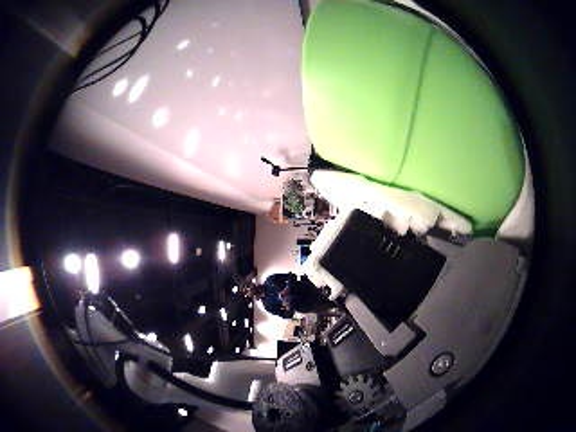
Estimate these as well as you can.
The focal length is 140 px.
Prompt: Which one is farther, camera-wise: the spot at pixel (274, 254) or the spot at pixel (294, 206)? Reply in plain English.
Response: Of the pair the spot at pixel (274, 254) and the spot at pixel (294, 206), the one farther out is the spot at pixel (274, 254).

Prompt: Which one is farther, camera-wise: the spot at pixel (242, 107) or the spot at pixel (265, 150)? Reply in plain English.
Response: Of the pair the spot at pixel (242, 107) and the spot at pixel (265, 150), the one farther out is the spot at pixel (265, 150).

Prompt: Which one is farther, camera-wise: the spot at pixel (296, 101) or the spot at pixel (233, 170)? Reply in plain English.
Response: Of the pair the spot at pixel (296, 101) and the spot at pixel (233, 170), the one farther out is the spot at pixel (233, 170).

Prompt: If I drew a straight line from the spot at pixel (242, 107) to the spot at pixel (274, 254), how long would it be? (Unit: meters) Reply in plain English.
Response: The distance of the spot at pixel (242, 107) from the spot at pixel (274, 254) is about 6.50 m.

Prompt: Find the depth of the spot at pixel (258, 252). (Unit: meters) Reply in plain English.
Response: The distance from the camera to the spot at pixel (258, 252) comes out to 6.86 m.

